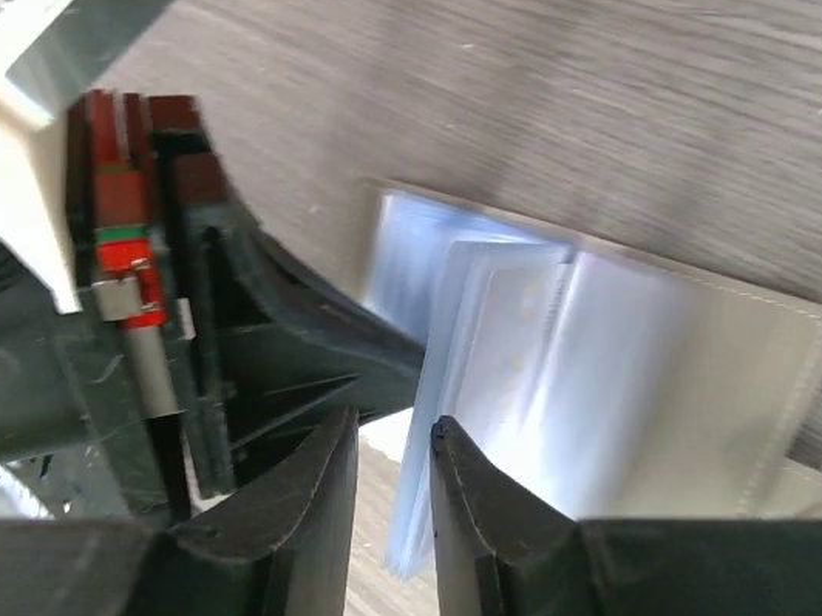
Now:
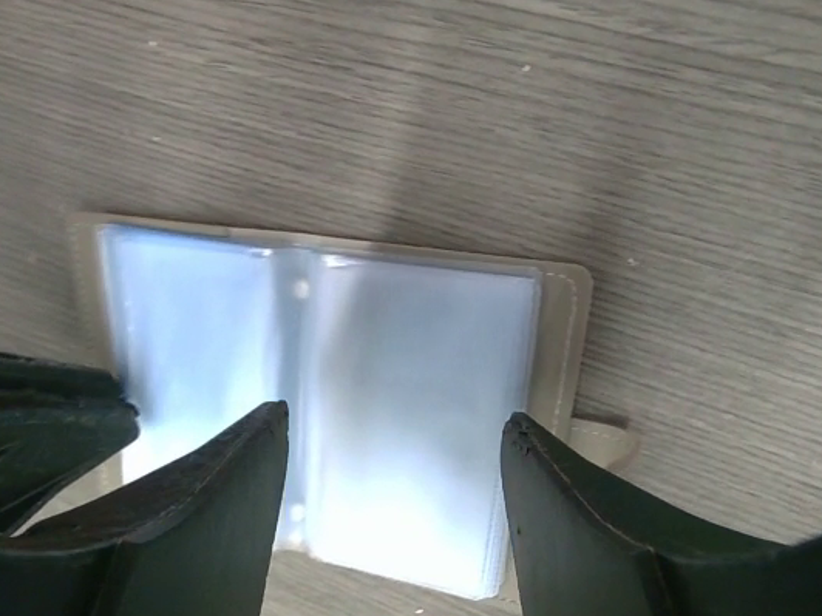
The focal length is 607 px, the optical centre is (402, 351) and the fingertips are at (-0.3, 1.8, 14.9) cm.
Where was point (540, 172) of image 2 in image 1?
[813, 208]
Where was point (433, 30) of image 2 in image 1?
[736, 65]
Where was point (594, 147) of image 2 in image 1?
out of view
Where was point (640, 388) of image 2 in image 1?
out of view
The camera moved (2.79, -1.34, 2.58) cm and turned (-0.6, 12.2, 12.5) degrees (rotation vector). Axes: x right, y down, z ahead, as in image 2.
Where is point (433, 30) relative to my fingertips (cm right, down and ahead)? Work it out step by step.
In image 1: (736, 65)
Lens distortion: small
Without the rotation = (736, 65) rotated by (0.6, -12.2, -12.5) degrees = (522, 32)
Shift in x = 522 - 433 = 89 px
Pixels from centre = 522 - 402 = 120 px
Depth = (focal length * move right - pixels from centre * move ahead) / shift = (607 * 2.79 - 120 * 2.58) / 89 = (1693.53 - 309.6) / 89 = 1383.93 / 89 = 15.5 cm
Right of the camera = (x - centre x) * depth / focal length = (433 - 402) * 15.5 / 607 = 0.8 cm
Down from the camera = (y - centre y) * depth / focal length = (30 - 351) * 15.5 / 607 = -8.2 cm
From the fingertips = (right, down, depth) - fingertips = (0.8, -8.2, 15.5) - (-0.3, 1.8, 14.9) = (1.1, -10.0, 0.6) cm
Between the fingers? no
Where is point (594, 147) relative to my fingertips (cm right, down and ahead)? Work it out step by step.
In image 1: out of view, so can't triangulate
Depth: about 14.4 cm
Right of the camera = (x - centre x) * depth / focal length = (594 - 402) * 14.4 / 607 = 4.6 cm
Down from the camera = (y - centre y) * depth / focal length = (147 - 351) * 14.4 / 607 = -4.8 cm
From the fingertips = (right, down, depth) - fingertips = (4.6, -4.8, 14.4) - (-0.3, 1.8, 14.9) = (4.9, -6.6, -0.5) cm
Between the fingers? no
